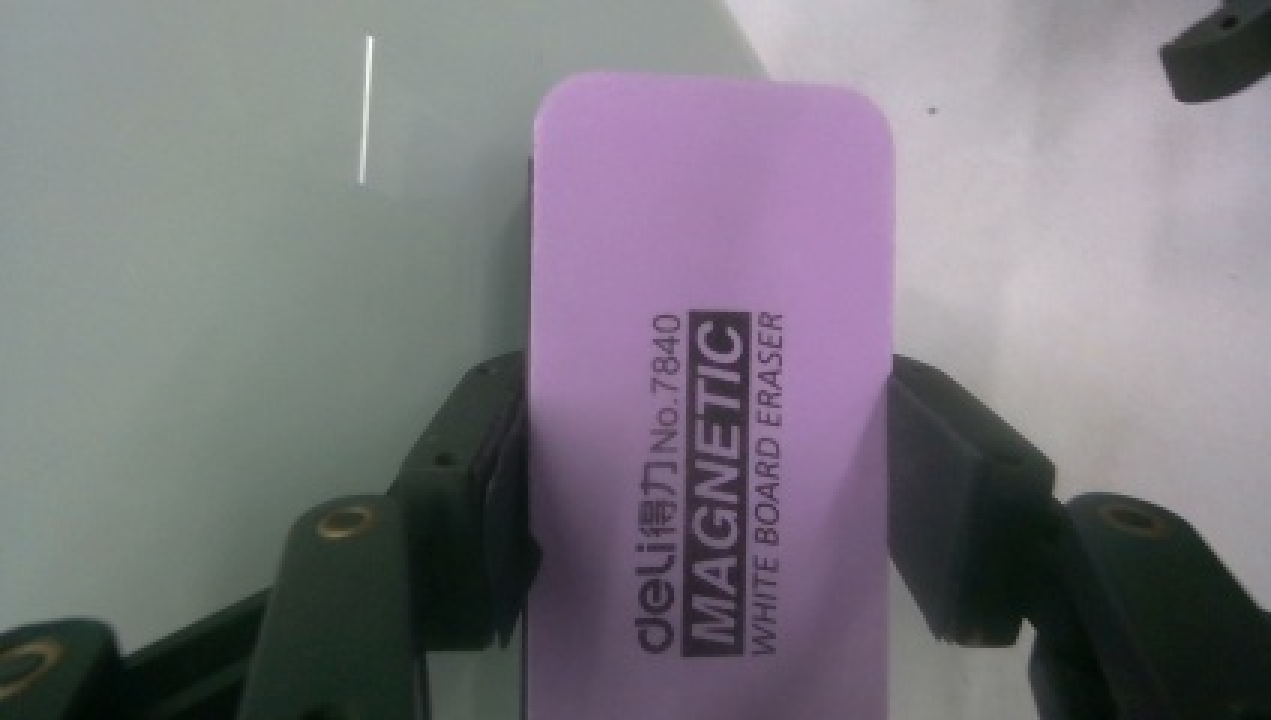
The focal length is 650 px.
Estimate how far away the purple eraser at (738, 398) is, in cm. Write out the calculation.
True size ~ 4.4 cm
Endpoints: (528, 396), (882, 400)
Apparent size = sqrt((882 - 528)**2 + (400 - 396)**2) = 354 px
Depth = focal length * true size / apparent size = 650 * 4.4 / 354 = 8.1 cm
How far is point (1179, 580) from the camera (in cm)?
5.5
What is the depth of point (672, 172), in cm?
8.1
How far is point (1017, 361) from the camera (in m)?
0.189
